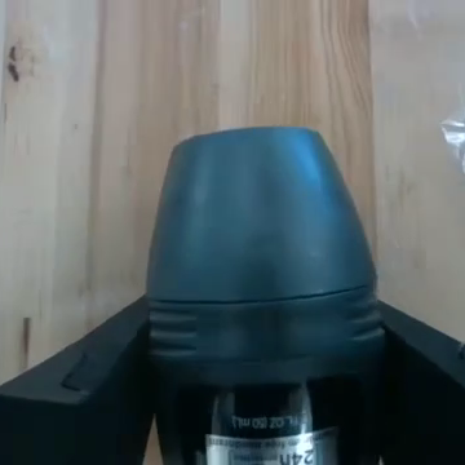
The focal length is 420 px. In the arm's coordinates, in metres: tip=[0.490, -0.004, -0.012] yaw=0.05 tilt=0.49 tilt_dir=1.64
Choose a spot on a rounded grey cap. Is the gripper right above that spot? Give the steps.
Rounded grey cap: pixel (258, 221)
Going straight down, the gripper lands at: (261, 309)
Gap right in the picture ≈ -0.003 m
Gap up in the picture ≈ 0.017 m
Picture right, in the arm's axes = (cos(yaw), sin(yaw)) = (cos(0.05), sin(0.05)) = (0.999, 0.050)
Picture up, in the arm's axes = (-sin(yaw), cos(yaw)) = (-0.050, 0.999)
Move = gap right * picture right + gap up * picture up = -0.003 * (0.999, 0.050) + 0.017 * (-0.050, 0.999) = (-0.004, 0.017) m
Goal = tip + move = (0.490, -0.004) + (-0.004, 0.017) = (0.486, 0.013) m
Length of the move = sqrt((-0.004)^2 + 0.017^2) = 0.017 m
Lined up (within 0.02 m)? 0.017 < 0.02, so yes
